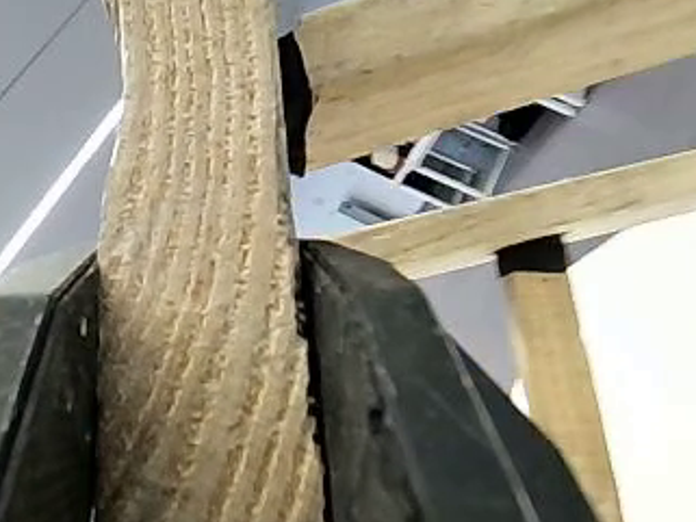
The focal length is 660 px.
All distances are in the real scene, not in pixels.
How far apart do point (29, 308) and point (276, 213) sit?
36 millimetres

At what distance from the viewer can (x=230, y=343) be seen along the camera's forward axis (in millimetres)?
81

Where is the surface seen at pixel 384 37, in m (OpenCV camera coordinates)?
(0.006, -0.040, 0.119)

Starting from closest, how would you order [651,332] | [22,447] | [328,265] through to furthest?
[22,447]
[328,265]
[651,332]

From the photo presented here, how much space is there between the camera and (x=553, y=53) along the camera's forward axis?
129 millimetres

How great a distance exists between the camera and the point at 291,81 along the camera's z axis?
0.378 ft

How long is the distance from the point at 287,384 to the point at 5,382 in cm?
3.3

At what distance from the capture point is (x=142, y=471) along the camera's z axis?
2.96 inches

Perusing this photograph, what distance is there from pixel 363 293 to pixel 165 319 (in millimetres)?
25

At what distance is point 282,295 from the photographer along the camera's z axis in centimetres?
8.4

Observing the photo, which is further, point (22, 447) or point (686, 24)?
point (686, 24)

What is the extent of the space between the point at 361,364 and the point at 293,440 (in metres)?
0.02

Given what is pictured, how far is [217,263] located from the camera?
85 millimetres

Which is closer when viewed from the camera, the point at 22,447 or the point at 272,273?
the point at 22,447

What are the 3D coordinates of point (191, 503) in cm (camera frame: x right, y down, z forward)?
(-1.8, 2.8, 7.5)

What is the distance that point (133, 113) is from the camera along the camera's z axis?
0.10 meters

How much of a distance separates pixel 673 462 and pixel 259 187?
0.48 meters

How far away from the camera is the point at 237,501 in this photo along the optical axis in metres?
0.07

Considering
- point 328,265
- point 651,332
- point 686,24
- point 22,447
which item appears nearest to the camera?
point 22,447

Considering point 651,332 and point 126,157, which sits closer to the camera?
point 126,157

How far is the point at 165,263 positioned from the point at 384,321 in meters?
0.03

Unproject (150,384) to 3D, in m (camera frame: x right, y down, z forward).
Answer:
(-0.024, 0.015, 0.078)

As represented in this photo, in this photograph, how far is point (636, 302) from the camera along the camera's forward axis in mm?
655
